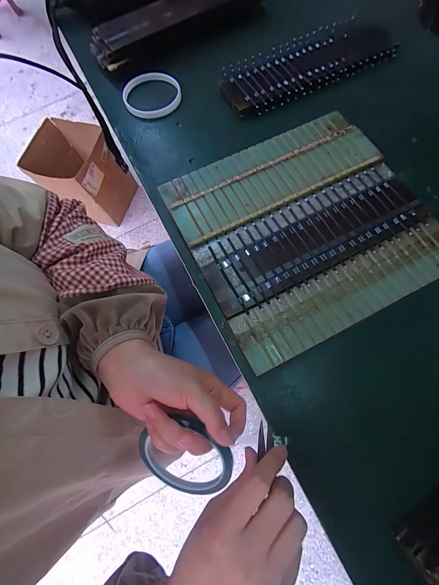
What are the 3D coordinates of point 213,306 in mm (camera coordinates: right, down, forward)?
(-4, 17, 265)

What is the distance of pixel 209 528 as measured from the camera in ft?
0.510

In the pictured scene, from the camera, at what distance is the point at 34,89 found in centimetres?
149.6

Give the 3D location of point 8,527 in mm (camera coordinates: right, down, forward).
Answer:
(-137, 154, 154)

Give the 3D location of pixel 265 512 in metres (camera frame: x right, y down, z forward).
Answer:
(0.033, 0.154, 0.153)

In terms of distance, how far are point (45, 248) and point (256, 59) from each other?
0.401 metres

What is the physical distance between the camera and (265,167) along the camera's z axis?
31.6 cm

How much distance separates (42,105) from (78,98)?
223mm

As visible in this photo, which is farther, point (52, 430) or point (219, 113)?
point (219, 113)

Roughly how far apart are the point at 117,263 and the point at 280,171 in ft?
0.743

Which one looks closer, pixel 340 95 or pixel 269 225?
pixel 269 225

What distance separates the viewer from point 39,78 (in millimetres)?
1507

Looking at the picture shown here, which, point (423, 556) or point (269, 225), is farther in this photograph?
point (269, 225)

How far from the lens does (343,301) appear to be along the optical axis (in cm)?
24.8

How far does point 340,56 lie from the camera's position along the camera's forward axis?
1.208 ft

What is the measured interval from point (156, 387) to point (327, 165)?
1.057 feet

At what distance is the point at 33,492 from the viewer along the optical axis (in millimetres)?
162

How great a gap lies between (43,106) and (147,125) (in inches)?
62.35

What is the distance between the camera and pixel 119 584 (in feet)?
0.585

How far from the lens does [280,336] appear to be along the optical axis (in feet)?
0.797

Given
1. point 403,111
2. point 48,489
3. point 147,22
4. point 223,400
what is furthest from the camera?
point 147,22

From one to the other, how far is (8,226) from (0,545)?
24.6 cm

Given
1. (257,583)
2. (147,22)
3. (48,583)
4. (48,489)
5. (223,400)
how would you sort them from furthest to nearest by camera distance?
(48,583)
(147,22)
(223,400)
(48,489)
(257,583)
